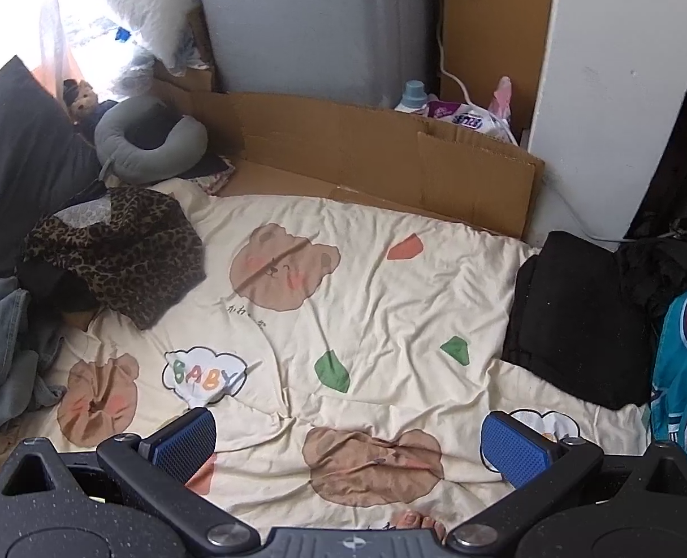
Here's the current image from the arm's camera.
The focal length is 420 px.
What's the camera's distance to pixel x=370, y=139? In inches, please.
32.8 in

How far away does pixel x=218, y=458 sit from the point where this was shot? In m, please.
0.567 m

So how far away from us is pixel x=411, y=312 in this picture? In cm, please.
71.3 cm

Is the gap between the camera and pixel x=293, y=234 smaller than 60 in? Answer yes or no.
yes

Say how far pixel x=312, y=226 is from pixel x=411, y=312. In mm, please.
287 mm

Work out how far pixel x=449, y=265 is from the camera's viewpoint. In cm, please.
76.7 cm

